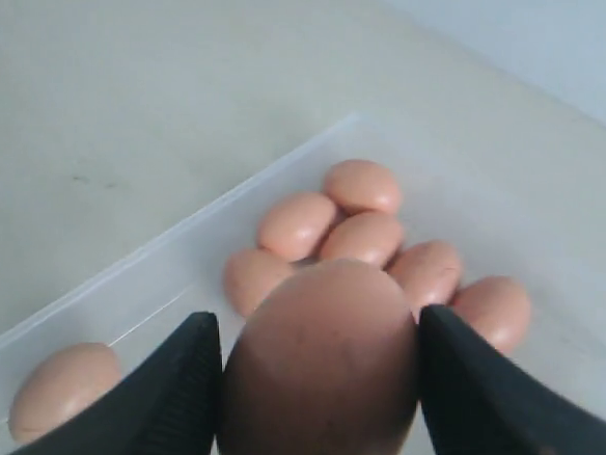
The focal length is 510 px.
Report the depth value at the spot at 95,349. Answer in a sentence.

From the lens, the spot at 95,349 is about 272 millimetres away.

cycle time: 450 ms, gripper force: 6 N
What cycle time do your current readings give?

The cycle time is 450 ms.

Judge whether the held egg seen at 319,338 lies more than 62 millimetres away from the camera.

yep

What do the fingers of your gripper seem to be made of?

Black plastic or rubber

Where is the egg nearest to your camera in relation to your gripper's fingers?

It is between the two dark fingers.

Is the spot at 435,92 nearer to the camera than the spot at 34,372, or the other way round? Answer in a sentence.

Depth-wise, of the spot at 34,372 and the spot at 435,92, the nearer is the spot at 34,372.

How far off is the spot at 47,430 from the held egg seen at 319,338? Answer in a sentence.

The distance of the held egg seen at 319,338 from the spot at 47,430 is about 213 millimetres.

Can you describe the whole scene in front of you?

My wrist camera looks down at a pale, straight-sided container with several pinkish-brown eggs in it. Another egg is close to the camera, between my two dark gripper fingers. The surface around the container is a plain, light colour.

